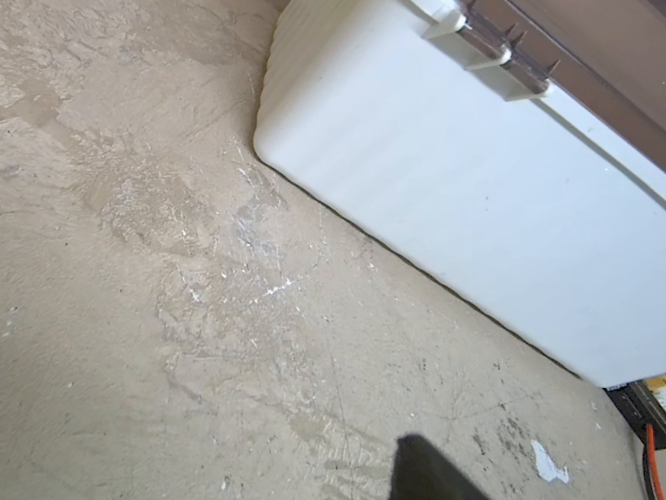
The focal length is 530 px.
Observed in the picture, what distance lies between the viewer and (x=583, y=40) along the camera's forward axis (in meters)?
0.27

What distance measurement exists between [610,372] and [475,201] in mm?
184

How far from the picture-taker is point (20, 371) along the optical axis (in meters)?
0.17

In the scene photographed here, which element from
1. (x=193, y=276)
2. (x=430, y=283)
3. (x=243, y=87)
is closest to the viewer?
(x=193, y=276)

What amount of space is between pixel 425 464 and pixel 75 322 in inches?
5.92

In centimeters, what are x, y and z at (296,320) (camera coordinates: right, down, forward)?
(-2.2, 3.3, 28.9)

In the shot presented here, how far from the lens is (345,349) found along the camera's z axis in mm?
306

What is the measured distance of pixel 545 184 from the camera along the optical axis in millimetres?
319

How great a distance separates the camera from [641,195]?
1.051 ft

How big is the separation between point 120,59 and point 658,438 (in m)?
0.45

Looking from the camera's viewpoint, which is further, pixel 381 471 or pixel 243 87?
pixel 243 87

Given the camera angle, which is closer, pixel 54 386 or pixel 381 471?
pixel 54 386

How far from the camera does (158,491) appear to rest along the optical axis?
0.648ft

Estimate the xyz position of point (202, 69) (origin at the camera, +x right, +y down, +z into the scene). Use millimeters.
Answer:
(-84, -111, 332)

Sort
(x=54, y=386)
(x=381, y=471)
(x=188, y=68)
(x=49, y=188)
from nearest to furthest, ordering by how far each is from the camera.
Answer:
1. (x=54, y=386)
2. (x=49, y=188)
3. (x=381, y=471)
4. (x=188, y=68)

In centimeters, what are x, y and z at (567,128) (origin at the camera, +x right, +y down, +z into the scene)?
(10.3, -5.6, 29.0)

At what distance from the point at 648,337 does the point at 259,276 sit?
0.26 metres

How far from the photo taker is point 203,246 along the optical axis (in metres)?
0.27

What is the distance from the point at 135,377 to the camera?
20.8 centimetres

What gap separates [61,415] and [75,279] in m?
0.05

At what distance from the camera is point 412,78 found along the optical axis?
0.27m

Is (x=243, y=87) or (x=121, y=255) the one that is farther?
(x=243, y=87)

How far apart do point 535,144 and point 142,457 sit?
228 mm
